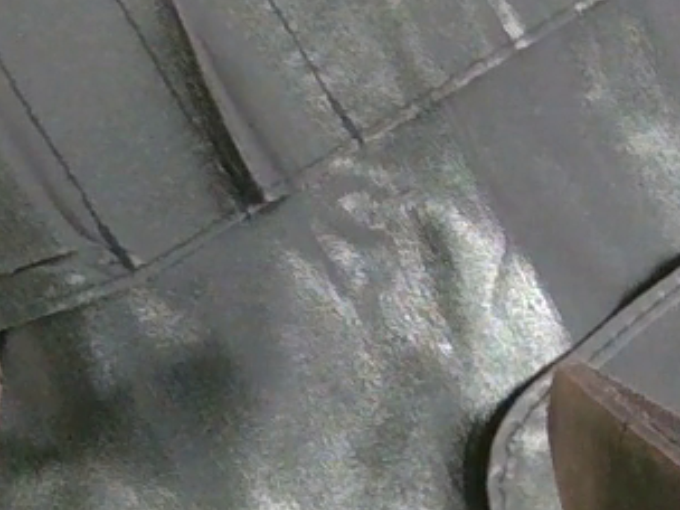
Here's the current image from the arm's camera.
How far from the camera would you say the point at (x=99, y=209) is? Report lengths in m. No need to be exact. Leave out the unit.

0.19

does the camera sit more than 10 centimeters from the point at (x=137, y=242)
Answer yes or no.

yes

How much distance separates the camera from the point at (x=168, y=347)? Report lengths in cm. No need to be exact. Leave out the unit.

19

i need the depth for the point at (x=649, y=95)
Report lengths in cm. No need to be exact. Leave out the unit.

26

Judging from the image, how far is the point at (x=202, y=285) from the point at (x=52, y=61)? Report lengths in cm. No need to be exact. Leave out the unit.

5

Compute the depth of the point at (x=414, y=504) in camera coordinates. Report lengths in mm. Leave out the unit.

215

